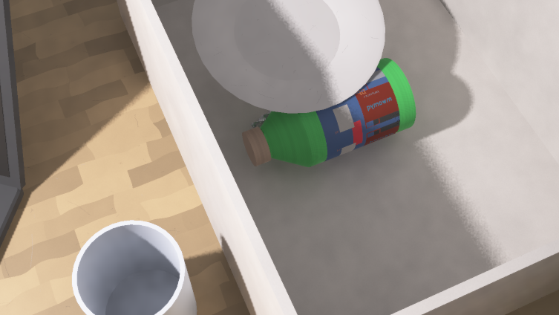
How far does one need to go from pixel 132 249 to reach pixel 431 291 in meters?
0.233

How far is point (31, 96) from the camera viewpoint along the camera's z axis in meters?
0.621

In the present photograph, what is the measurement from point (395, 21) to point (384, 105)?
147mm

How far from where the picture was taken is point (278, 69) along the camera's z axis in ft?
1.850

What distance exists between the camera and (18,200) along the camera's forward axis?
0.566m

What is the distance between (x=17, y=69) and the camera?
0.634 metres

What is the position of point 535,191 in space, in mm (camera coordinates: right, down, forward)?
(215, 28, 585)

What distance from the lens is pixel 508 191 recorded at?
585 millimetres

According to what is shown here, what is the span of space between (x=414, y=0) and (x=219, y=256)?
0.322m

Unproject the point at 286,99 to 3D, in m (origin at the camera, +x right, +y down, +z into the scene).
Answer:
(0.005, -0.046, 0.545)

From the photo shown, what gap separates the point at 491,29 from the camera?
0.617 m

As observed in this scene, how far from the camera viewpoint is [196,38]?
549 millimetres

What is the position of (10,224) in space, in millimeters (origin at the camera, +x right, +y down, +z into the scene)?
(-222, 55, 559)

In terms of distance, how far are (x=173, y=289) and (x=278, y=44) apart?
0.708 feet

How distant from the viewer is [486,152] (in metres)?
0.601

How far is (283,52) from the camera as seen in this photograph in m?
0.570
